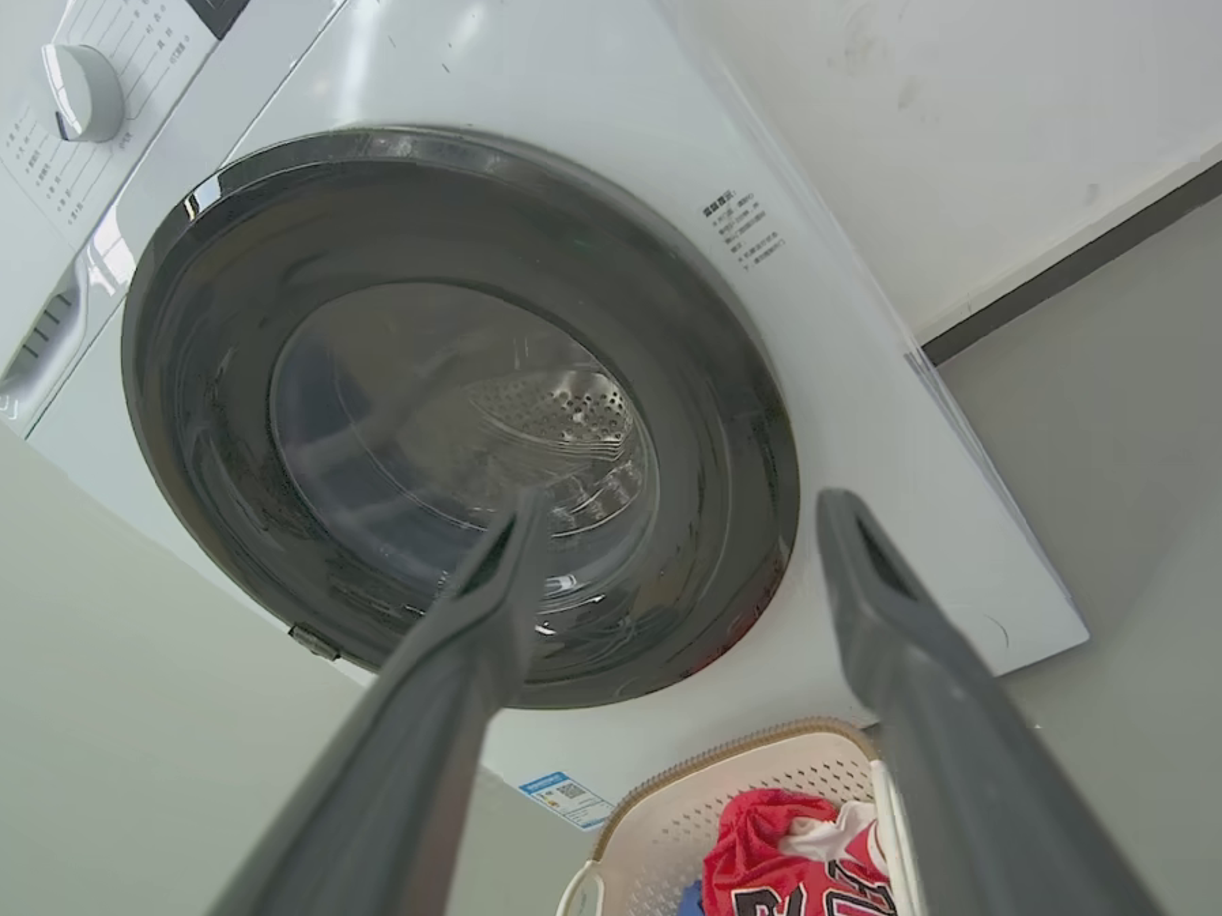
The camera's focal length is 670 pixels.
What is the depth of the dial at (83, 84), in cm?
35.9
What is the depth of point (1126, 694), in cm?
55.3
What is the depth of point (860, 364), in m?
0.441
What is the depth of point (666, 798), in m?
0.631
